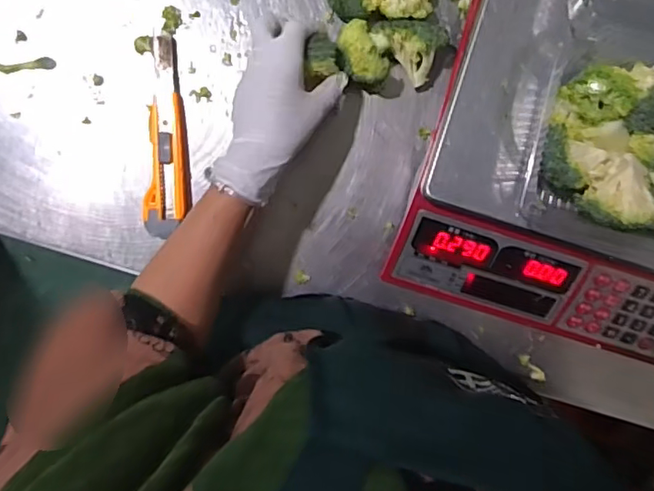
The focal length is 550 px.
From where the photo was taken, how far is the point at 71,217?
0.555 meters

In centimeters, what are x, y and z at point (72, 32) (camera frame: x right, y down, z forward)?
(-24.8, -20.9, 53.1)

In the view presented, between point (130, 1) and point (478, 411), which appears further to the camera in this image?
point (130, 1)

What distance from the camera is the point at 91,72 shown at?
538 mm

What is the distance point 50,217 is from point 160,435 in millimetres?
342

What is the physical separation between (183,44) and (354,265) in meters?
0.276

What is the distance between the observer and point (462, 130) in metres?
0.443

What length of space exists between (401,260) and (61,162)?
13.69 inches

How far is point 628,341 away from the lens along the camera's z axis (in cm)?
52.4

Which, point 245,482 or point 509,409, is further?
point 509,409

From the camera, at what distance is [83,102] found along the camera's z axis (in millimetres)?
540

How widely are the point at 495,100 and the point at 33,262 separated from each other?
1.241 metres

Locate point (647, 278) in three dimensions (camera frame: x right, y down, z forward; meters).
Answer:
(0.281, 0.028, 0.480)

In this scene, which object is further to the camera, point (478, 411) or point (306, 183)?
point (306, 183)

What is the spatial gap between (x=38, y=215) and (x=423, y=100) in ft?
1.310

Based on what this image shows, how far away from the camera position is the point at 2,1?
1.720ft

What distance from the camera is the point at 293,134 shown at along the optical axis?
1.510 feet

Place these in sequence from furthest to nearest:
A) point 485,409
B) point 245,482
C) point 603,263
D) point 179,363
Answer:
1. point 603,263
2. point 179,363
3. point 485,409
4. point 245,482

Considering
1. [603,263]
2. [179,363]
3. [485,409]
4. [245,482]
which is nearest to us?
[245,482]

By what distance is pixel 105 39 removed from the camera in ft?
1.739

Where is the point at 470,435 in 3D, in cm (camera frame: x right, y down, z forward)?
(8.1, 10.6, 32.0)

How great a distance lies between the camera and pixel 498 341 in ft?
1.848

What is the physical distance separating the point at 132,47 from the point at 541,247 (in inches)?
16.83
